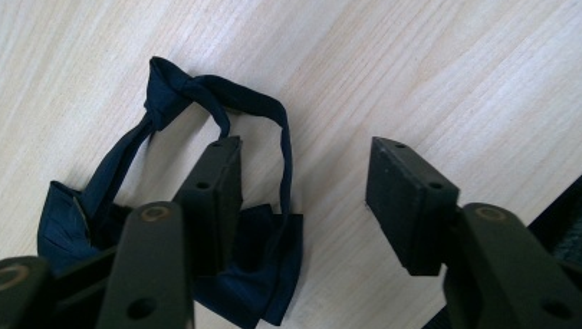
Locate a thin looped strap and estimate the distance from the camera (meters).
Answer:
(255, 109), 0.124 meters

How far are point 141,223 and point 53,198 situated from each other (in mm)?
100

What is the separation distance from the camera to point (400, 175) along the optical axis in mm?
83

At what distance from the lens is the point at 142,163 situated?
0.137 metres

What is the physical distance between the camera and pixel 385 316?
13.3 cm

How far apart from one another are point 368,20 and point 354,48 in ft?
0.037

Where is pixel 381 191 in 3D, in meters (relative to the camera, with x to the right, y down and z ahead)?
(0.028, 0.008, 0.096)

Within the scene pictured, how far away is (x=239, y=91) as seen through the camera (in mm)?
117

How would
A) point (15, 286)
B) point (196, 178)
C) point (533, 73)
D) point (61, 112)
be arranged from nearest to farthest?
1. point (15, 286)
2. point (196, 178)
3. point (533, 73)
4. point (61, 112)

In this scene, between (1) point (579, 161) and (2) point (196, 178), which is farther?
(1) point (579, 161)

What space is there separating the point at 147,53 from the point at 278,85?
58mm

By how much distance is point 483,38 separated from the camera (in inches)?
4.55

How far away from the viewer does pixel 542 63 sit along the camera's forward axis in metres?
0.114

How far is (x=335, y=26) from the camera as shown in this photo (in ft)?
0.397

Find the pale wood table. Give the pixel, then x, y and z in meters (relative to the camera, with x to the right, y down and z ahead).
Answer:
(426, 69), at (0.052, -0.036, 0.119)

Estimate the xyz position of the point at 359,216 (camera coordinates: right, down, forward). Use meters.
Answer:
(0.028, 0.021, 0.129)

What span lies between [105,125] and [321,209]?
0.102 meters

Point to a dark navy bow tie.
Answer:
(263, 298)

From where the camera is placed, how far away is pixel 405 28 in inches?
4.65

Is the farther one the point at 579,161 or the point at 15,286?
the point at 579,161
